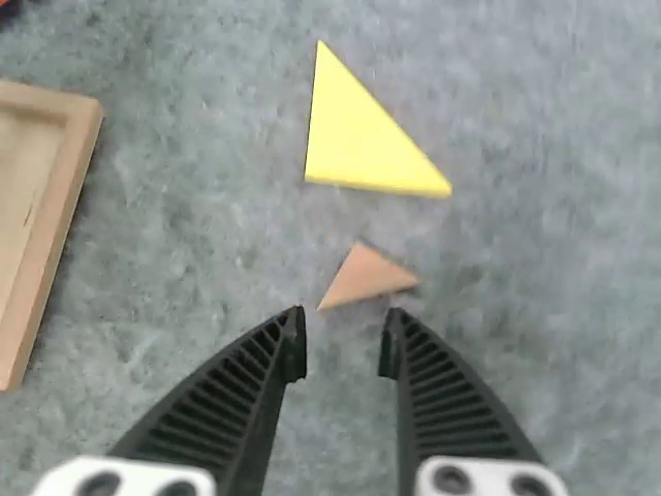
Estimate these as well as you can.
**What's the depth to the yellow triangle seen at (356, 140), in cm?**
22.2 cm.

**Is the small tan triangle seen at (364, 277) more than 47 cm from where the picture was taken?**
No.

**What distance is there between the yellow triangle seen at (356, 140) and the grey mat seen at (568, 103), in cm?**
11.9 cm.

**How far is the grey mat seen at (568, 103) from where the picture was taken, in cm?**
24.8 cm.

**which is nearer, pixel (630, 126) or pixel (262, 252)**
Pixel (262, 252).

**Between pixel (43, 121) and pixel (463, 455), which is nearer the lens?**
Pixel (463, 455).

